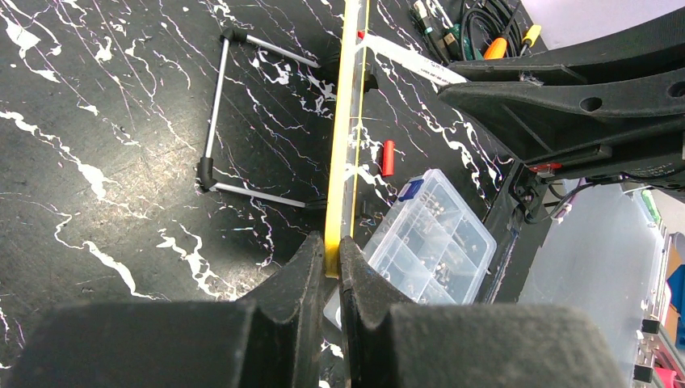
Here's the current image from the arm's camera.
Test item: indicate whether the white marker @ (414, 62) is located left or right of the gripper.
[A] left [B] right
[B] right
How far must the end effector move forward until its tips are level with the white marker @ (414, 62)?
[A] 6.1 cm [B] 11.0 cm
[B] 11.0 cm
